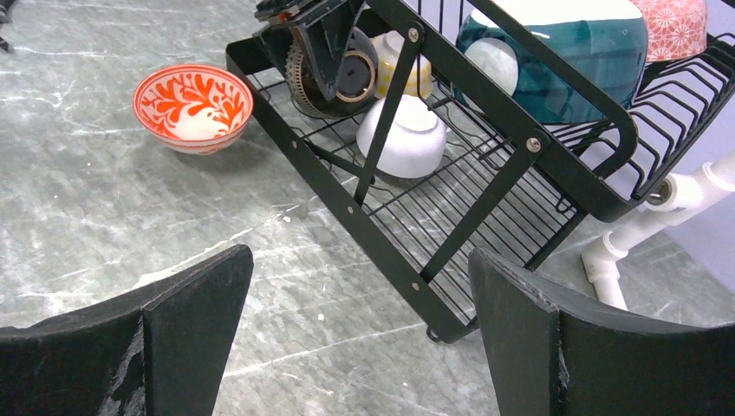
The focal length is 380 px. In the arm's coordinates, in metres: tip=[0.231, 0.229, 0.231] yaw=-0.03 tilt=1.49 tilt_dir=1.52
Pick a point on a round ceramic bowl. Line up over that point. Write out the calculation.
Round ceramic bowl: at (192, 100)
Where the gripper would land: (308, 372)
Error right in the image ≈ -0.165 m
Error up in the image ≈ 0.277 m
Image right, in the arm's axes = (cos(yaw), sin(yaw)) = (cos(-0.03), sin(-0.03)) = (1.000, -0.030)
Image up, in the arm's axes = (-sin(yaw), cos(yaw)) = (0.030, 1.000)
Move = error right * image right + error up * image up = -0.165 * (1.000, -0.030) + 0.277 * (0.030, 1.000) = (-0.157, 0.282) m
New position = tip + move = (0.231, 0.229) + (-0.157, 0.282) = (0.074, 0.511) m
Length of the move = sqrt((-0.157)^2 + 0.282^2) = 0.323 m
Lined up before moving (within 0.02 m)? 0.323 >= 0.02, so no
